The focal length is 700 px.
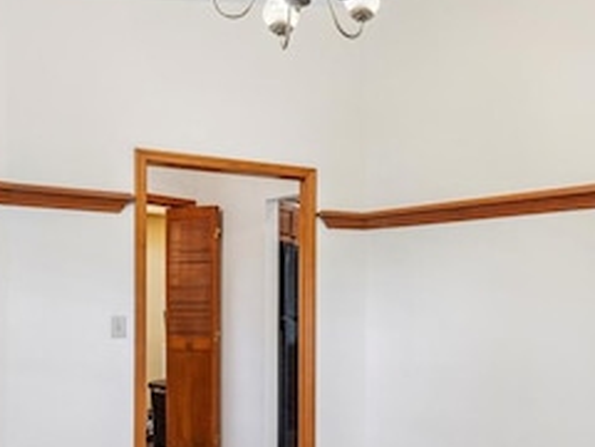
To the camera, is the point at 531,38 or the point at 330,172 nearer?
the point at 531,38

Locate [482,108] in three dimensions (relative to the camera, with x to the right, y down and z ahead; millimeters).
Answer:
(1056, -635, 3912)

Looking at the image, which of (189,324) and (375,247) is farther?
(189,324)

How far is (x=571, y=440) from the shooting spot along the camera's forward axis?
324 centimetres

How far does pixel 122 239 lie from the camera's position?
13.1 feet

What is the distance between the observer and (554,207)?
11.3 feet

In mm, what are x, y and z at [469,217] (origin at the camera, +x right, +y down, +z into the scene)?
(990, -28, 3879)

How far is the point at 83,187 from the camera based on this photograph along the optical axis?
3.93 meters

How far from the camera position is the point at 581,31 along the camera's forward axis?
11.3ft

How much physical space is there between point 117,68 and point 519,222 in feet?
7.61

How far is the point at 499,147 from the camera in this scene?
12.5ft

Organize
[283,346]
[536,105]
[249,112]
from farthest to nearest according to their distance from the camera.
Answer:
[283,346], [249,112], [536,105]

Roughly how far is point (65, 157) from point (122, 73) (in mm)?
562

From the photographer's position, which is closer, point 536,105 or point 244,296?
point 536,105

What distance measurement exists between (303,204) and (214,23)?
1.14 meters

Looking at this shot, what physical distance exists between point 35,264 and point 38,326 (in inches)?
12.5

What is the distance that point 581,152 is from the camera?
11.1 feet

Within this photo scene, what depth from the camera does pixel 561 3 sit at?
3556 mm

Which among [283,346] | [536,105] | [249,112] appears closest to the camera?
[536,105]

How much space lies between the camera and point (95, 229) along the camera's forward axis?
13.0 feet

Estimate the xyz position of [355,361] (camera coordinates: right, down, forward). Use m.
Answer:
(0.39, 0.89, 4.38)

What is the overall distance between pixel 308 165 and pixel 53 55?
4.83ft

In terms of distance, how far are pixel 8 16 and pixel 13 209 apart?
3.21 feet
